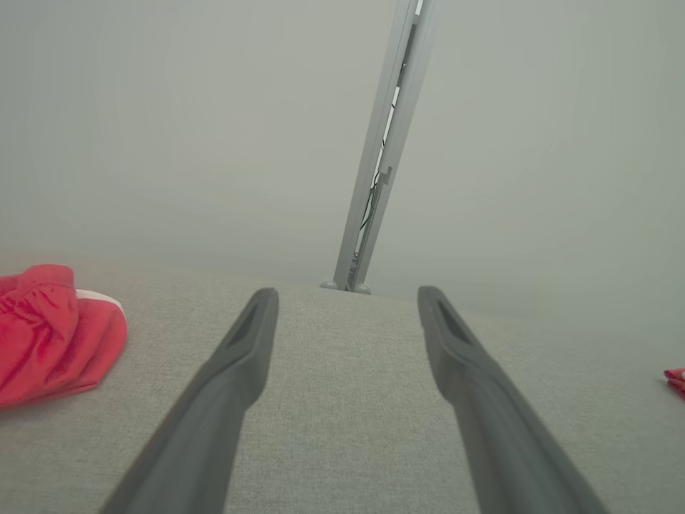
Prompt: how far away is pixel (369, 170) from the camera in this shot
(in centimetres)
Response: About 67.2 cm from the camera.

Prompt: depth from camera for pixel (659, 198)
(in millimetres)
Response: Roughly 718 mm.

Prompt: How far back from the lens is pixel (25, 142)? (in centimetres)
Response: 59.6 cm, roughly.

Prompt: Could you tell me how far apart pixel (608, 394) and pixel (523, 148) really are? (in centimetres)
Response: My estimate is 48.0 cm.

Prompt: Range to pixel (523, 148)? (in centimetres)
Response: 67.4 cm.

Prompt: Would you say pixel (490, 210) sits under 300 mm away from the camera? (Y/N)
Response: N

